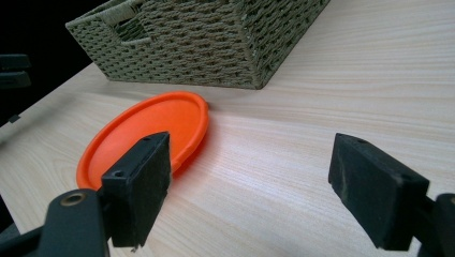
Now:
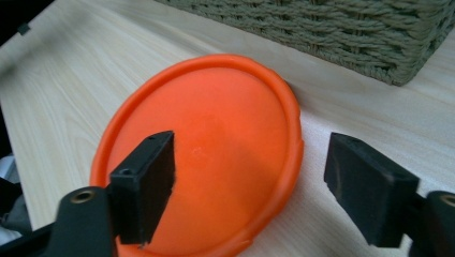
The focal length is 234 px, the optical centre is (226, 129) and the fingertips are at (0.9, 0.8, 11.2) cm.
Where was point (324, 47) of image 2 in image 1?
[222, 79]
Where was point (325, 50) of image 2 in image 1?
[223, 81]
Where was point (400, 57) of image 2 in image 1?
[250, 71]
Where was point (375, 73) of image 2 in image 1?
[247, 85]
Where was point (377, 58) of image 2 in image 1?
[244, 76]
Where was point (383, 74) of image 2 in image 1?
[250, 84]
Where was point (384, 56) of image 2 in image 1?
[245, 74]
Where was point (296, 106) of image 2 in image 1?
[207, 108]
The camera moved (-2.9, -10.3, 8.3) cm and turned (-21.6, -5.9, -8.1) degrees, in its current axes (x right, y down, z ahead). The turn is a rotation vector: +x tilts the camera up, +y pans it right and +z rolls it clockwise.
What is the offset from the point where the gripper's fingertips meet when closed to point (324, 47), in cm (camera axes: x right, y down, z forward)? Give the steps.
In image 1: (222, 79)
Lens distortion: small
Without the rotation = (222, 79) rotated by (21.6, 5.9, 8.1) degrees = (263, -25)
Shift in y = -25 - 47 = -72 px
Pixels from centre = -25 - 129 = -154 px
Depth = (focal length · move down - pixels from centre · move ahead) / shift = (234 · (-10.3) - (-154) · 8.3) / (-72) = (-2410.2 - (-1278.2)) / (-72) = -1132 / (-72) = 15.7 cm
Right of the camera = (x - centre x) · depth / focal length = (324 - 226) · 15.7 / 234 = 6.6 cm
Down from the camera = (y - centre y) · depth / focal length = (47 - 129) · 15.7 / 234 = -5.5 cm
Offset = (right, down, depth) - fingertips = (6.6, -5.5, 15.7) - (0.9, 0.8, 11.2) = (5.7, -6.3, 4.5) cm
Is that point where the fingertips would close? no
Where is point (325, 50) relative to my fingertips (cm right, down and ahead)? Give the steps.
In image 1: (223, 81)
Lens distortion: small
Without the rotation = (223, 81) rotated by (21.6, 5.9, 8.1) degrees = (264, -23)
Shift in y = -23 - 50 = -73 px
Pixels from centre = -23 - 129 = -152 px
Depth = (focal length · move down - pixels from centre · move ahead) / shift = (234 · (-10.3) - (-152) · 8.3) / (-73) = (-2410.2 - (-1261.6)) / (-73) = -1148.6 / (-73) = 15.7 cm
Right of the camera = (x - centre x) · depth / focal length = (325 - 226) · 15.7 / 234 = 6.6 cm
Down from the camera = (y - centre y) · depth / focal length = (50 - 129) · 15.7 / 234 = -5.3 cm
Offset = (right, down, depth) - fingertips = (6.6, -5.3, 15.7) - (0.9, 0.8, 11.2) = (5.7, -6.1, 4.5) cm
Is that point where the fingertips would close? no
